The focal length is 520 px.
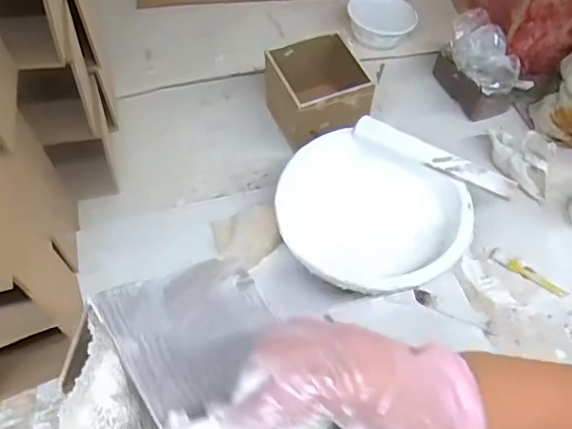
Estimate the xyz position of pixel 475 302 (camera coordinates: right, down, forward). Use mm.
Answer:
(229, 106, 617)

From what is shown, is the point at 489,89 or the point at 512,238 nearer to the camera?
the point at 512,238

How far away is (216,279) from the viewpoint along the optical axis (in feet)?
1.171

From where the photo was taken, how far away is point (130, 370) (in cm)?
28.9

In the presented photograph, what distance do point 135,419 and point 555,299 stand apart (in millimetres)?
525

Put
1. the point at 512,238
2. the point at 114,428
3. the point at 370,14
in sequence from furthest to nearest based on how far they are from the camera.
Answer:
the point at 370,14
the point at 512,238
the point at 114,428

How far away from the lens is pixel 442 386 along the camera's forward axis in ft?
0.814

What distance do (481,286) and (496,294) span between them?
20 mm

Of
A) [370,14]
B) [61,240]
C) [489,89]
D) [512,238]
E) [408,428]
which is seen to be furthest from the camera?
[370,14]

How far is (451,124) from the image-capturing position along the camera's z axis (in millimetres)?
788

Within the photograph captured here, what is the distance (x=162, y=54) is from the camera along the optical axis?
33.38 inches

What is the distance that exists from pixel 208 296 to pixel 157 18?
683 millimetres

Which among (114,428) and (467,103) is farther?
(467,103)

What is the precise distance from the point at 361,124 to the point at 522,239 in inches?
10.10

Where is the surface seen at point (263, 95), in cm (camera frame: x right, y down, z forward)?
(-3.3, -17.8, 78.1)

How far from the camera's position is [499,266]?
64.8 centimetres

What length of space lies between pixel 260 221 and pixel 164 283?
1.001 feet

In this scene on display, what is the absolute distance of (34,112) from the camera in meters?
0.629

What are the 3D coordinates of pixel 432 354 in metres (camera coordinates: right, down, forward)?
(0.077, 0.073, 0.269)

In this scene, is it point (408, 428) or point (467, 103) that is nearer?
point (408, 428)

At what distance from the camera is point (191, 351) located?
307 mm

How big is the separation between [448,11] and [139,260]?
2.301ft

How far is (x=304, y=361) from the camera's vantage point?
0.244m
